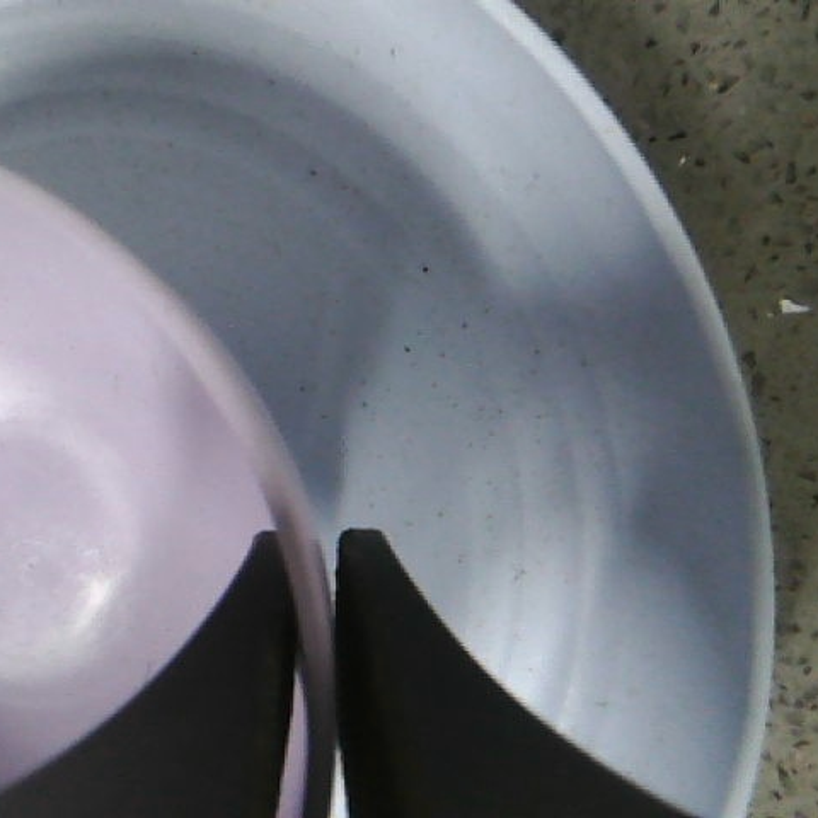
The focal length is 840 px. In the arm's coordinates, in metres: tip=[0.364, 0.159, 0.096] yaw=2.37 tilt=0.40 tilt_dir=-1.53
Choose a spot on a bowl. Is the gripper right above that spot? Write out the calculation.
Bowl: at (33, 472)
Going straight down, the gripper lands at: (325, 592)
Error right in the picture ~ -0.059 m
Error up in the picture ~ 0.010 m
Picture right, in the arm's axes = (cos(yaw), sin(yaw)) = (cos(2.37), sin(2.37)) = (-0.717, 0.697)
Picture up, in the arm's axes = (-sin(yaw), cos(yaw)) = (-0.697, -0.717)
Move = error right * picture right + error up * picture up = -0.059 * (-0.717, 0.697) + 0.010 * (-0.697, -0.717) = (0.035, -0.048) m
Goal = tip + move = (0.364, 0.159) + (0.035, -0.048) = (0.399, 0.111) m
Distance to move = sqrt(0.035**2 + (-0.048)**2) = 0.059 m
Lined up (within 0.02 m)? 0.059 >= 0.02, so no
